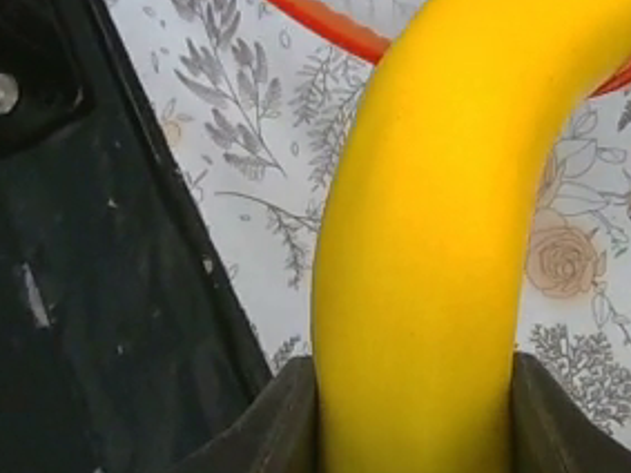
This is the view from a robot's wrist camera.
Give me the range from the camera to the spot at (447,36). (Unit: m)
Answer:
~0.135 metres
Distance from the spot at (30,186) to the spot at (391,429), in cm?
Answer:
~29.8 centimetres
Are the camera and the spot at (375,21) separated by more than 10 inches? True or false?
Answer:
true
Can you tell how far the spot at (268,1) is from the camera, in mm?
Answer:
~362 millimetres
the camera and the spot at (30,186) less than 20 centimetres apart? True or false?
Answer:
false
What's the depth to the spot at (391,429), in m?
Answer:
~0.118 metres
